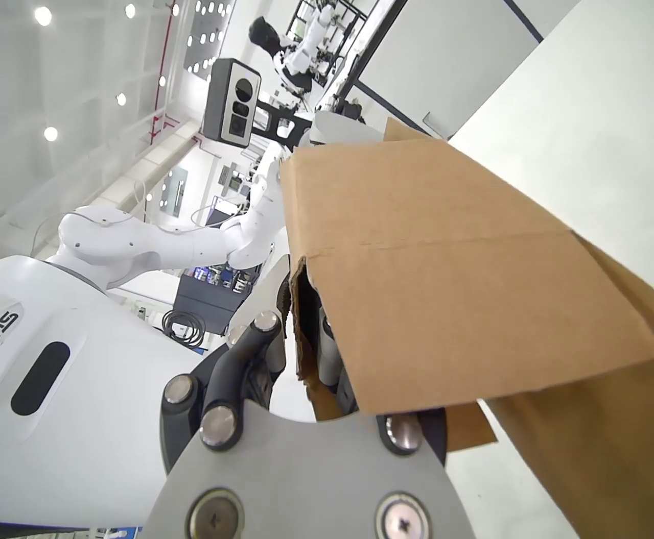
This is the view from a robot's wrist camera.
Q1. Could you estimate how far the surface at (133, 104) is from the camera?
[A] 9.0 meters
[B] 14.6 meters
[C] 5.5 meters
[D] 3.4 meters
A1. [C]

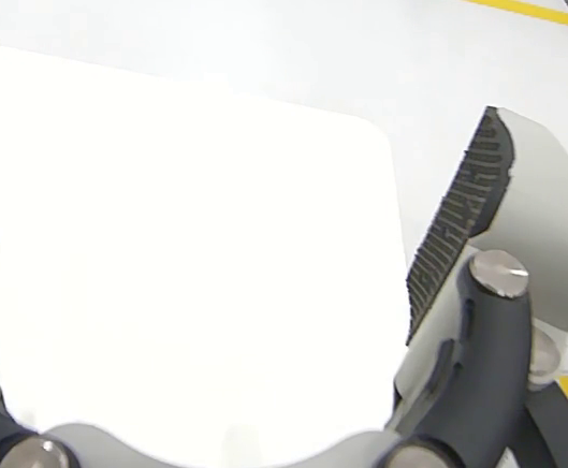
Q2. Could you estimate how far the surface at (209, 306) is from the camera?
[A] 0.2 meters
[B] 0.3 meters
A2. [B]

